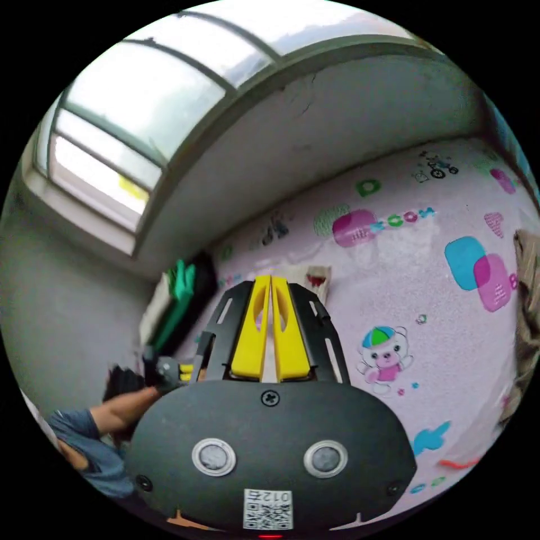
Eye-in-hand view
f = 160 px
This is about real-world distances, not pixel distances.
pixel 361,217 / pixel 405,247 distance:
6in
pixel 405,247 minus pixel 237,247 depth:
-17in
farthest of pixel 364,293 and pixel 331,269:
pixel 331,269
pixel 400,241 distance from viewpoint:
11in
